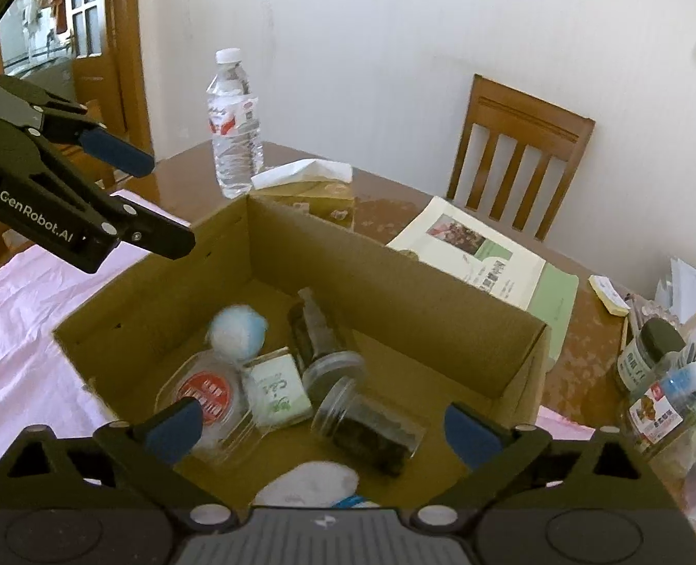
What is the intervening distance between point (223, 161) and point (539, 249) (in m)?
0.48

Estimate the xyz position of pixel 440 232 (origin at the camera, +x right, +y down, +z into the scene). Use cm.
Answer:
(12.0, -6.6, 48.9)

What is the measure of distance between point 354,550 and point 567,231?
4.286 ft

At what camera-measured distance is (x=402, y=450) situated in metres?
0.24

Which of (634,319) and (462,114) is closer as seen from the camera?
(634,319)

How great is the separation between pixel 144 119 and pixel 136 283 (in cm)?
203.2

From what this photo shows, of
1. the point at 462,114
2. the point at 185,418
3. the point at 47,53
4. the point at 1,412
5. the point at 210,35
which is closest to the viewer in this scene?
the point at 185,418

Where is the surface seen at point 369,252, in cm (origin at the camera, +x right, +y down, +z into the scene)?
(1.7, -2.4, 31.1)

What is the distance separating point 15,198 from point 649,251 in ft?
4.59

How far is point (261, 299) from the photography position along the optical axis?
0.39 meters

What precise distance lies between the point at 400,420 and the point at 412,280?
109mm

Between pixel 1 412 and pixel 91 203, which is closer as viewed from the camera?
pixel 91 203

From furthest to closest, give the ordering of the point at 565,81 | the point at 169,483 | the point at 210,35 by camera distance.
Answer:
the point at 210,35, the point at 565,81, the point at 169,483

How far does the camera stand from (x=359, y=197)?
570mm

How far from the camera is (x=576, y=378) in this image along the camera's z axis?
1.186ft

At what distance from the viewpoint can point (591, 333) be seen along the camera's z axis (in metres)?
0.42

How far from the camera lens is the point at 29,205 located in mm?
96

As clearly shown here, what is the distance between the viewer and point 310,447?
27.8 centimetres

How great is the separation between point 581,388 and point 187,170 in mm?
668

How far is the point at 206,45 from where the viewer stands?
1410mm

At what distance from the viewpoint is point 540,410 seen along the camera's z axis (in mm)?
322

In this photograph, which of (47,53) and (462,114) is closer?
(462,114)

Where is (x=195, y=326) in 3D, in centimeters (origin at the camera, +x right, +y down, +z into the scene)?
(-14.7, 4.1, 34.9)
